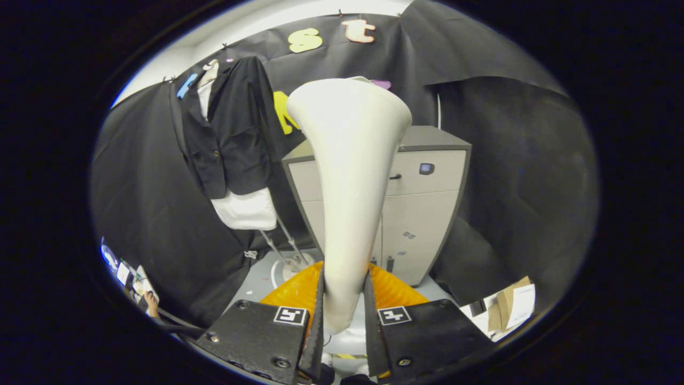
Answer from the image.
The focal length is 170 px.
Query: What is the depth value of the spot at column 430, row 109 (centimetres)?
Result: approx. 52.1 cm
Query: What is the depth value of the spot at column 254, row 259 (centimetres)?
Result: approx. 82.0 cm
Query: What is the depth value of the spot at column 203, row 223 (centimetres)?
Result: approx. 58.8 cm
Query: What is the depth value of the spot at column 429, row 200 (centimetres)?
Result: approx. 29.1 cm
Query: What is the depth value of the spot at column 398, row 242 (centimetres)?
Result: approx. 34.6 cm
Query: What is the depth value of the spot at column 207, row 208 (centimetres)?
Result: approx. 61.4 cm
